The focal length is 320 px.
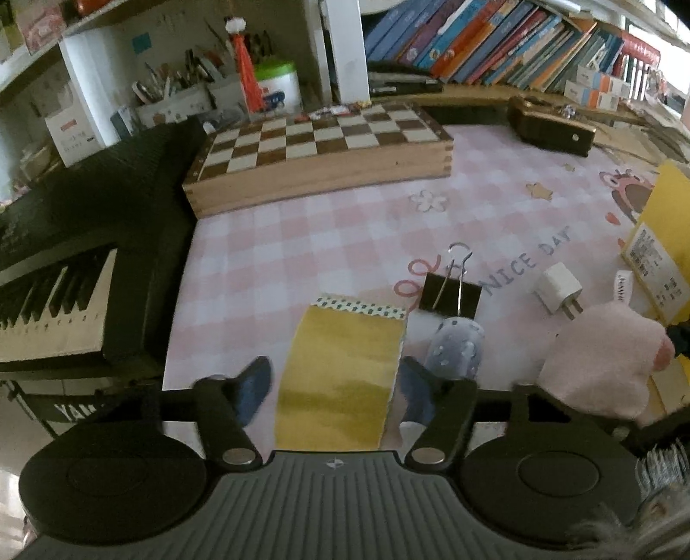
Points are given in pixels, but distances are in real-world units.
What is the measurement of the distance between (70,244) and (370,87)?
0.457 metres

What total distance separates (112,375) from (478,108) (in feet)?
1.942

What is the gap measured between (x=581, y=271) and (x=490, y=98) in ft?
1.108

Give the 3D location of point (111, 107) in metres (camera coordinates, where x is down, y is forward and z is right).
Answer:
(-0.327, 0.416, -0.403)

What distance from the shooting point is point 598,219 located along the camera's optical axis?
0.266 meters

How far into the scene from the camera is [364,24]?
37.2cm

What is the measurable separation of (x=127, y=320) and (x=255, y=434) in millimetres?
153

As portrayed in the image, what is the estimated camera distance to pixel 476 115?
1.391 ft

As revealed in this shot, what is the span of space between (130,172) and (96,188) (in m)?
0.064

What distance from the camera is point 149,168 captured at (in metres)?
0.331

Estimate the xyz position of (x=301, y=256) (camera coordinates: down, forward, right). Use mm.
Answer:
(-26, 274, -27)

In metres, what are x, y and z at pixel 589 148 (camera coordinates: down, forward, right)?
(-0.207, 0.336, 0.384)

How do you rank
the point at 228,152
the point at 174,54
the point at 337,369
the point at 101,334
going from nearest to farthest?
1. the point at 337,369
2. the point at 101,334
3. the point at 228,152
4. the point at 174,54

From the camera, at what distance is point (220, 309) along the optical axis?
0.818 feet

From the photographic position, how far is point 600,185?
30.5 centimetres

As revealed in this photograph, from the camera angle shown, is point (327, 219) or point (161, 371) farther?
point (327, 219)

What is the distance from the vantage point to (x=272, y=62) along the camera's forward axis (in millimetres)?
424

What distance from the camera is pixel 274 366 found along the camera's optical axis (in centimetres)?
21.2

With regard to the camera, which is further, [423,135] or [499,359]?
[423,135]

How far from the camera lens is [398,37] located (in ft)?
1.255

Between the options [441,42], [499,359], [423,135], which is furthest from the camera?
[441,42]

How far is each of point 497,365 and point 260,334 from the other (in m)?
0.168

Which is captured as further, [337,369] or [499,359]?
[499,359]
